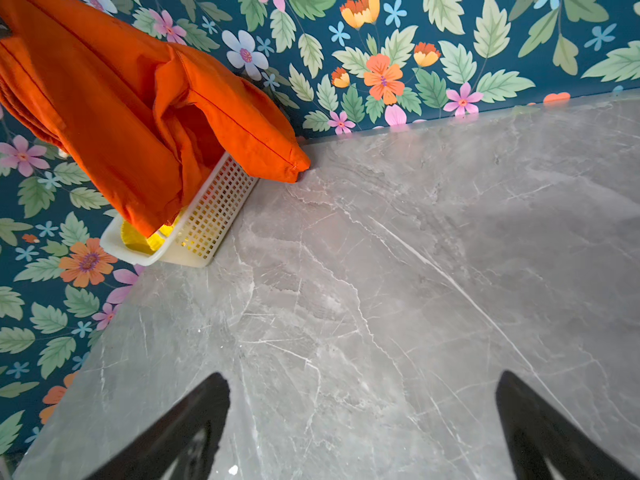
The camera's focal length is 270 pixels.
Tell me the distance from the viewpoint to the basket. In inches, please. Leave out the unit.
21.6
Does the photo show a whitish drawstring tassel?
no
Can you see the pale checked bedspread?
no
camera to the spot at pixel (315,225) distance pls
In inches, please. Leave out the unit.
18.4
